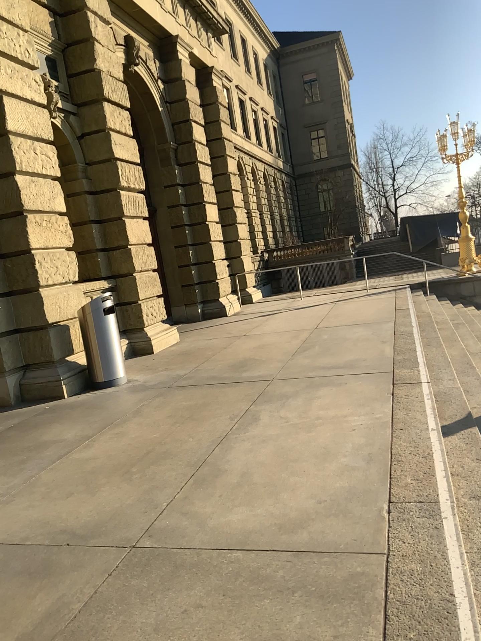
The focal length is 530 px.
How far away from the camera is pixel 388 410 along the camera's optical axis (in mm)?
4512

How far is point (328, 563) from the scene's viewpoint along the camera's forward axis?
2539 mm

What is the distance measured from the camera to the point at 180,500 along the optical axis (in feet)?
11.2

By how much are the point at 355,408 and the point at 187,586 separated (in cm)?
256

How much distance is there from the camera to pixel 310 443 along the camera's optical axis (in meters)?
4.06

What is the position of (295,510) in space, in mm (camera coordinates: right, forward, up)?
(326, 3074, -1142)

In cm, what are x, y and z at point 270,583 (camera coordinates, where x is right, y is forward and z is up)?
(14, 245, -125)

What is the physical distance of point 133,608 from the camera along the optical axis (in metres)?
2.41

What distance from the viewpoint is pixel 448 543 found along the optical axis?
8.39 feet

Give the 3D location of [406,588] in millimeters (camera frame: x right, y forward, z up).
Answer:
(718, 2291, -1186)

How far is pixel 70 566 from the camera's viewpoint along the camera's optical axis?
284cm

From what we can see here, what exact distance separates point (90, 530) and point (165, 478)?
0.73 metres

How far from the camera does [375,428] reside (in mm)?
4184

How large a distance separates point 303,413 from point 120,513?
77.3 inches

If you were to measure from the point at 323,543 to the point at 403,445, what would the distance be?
1270mm

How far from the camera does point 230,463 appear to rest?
12.7 feet
